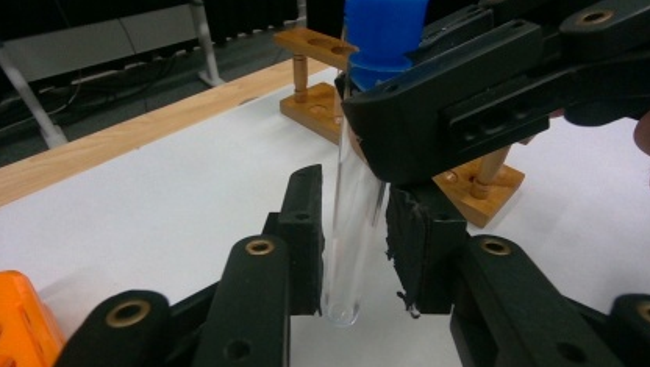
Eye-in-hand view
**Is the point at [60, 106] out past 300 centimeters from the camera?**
No.

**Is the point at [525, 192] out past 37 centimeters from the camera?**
No.

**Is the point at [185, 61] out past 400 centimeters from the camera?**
No.

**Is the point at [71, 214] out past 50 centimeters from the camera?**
No.

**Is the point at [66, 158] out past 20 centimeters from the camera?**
Yes.

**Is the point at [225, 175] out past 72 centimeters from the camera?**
No.

